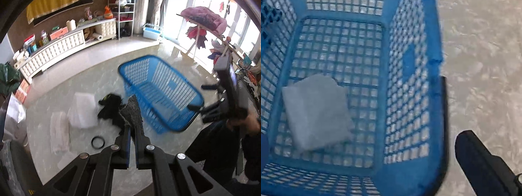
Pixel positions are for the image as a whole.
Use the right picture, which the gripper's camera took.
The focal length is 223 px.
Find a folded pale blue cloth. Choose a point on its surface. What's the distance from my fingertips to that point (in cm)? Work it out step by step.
Where the fingertips would meet: at (365, 130), depth ~ 12.9 cm
Folded pale blue cloth: at (316, 111), depth ~ 25.7 cm
Forward = object depth - fingertip depth = 25.7 - 12.9 = 12.8 cm
Right of the fingertips ~ -5.7 cm
Down from the fingertips ~ 1.5 cm
Total distance = sqrt(forward**2 + right**2 + down**2) = sqrt(12.8**2 + (-5.7)**2 + 1.5**2) = 14.1 cm
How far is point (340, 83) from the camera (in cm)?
28.5
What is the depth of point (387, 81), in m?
0.282
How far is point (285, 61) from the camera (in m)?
0.288
